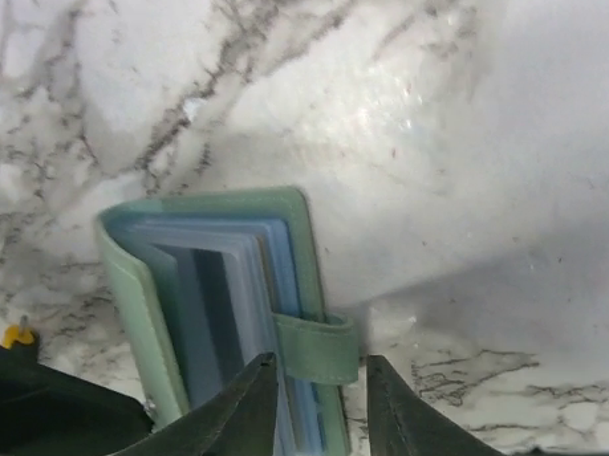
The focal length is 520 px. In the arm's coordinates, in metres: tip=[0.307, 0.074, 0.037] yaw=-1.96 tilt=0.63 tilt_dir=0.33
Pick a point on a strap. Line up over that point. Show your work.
Strap: pixel (321, 340)
Going straight down, the gripper lands at: (349, 339)
Gap right in the image: about -0.008 m
Gap up in the image: about 0.000 m
Image right, in the arm's axes = (cos(yaw), sin(yaw)) = (cos(-1.96), sin(-1.96)) = (-0.379, -0.925)
Image up, in the arm's axes = (-sin(yaw), cos(yaw)) = (0.925, -0.379)
Move = gap right * image right + gap up * image up = -0.008 * (-0.379, -0.925) + 0.000 * (0.925, -0.379) = (0.003, 0.007) m
New position = tip + move = (0.307, 0.074) + (0.003, 0.007) = (0.310, 0.081) m
Length of the move = sqrt(0.003^2 + 0.007^2) = 0.008 m
Lined up before the move (within 0.02 m)? 0.008 < 0.02, so yes
